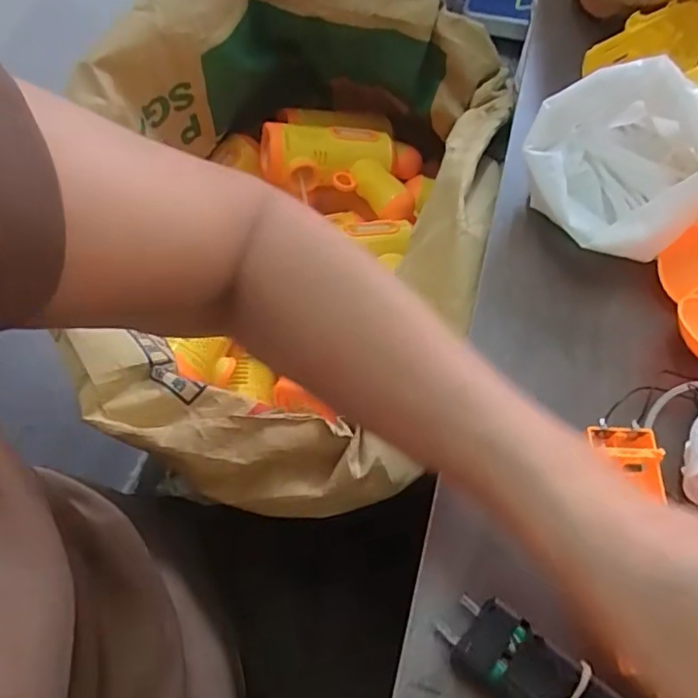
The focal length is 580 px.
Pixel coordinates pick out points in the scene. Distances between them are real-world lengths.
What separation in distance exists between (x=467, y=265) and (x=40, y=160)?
28.0 centimetres

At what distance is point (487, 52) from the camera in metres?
0.555

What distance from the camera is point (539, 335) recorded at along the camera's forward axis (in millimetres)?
334

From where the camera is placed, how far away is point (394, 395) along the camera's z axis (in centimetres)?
23.9

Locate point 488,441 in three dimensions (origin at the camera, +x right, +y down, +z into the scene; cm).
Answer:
(4.9, 3.2, 20.3)

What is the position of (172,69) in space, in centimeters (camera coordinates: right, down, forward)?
(-14.4, -22.9, 48.7)

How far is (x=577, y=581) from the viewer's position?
179 millimetres

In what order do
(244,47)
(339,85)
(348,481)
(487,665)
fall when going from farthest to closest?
(339,85) → (244,47) → (348,481) → (487,665)

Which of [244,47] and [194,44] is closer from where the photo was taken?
[194,44]

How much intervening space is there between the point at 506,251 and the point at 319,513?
0.200m

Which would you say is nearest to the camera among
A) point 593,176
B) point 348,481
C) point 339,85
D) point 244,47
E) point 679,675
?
point 679,675

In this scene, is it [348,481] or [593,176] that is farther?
[593,176]

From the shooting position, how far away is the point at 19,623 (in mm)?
179

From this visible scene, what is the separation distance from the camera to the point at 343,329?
0.802ft

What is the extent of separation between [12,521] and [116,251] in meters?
0.098

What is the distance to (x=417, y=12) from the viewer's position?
1.796ft

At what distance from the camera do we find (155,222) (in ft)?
0.734

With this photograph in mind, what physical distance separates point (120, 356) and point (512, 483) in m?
0.271

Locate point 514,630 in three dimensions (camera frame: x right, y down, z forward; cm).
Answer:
(6.9, 11.9, 24.3)

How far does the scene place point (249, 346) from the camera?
271mm

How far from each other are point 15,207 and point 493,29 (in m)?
1.762

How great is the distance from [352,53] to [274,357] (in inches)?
17.65

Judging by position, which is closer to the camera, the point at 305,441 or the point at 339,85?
the point at 305,441
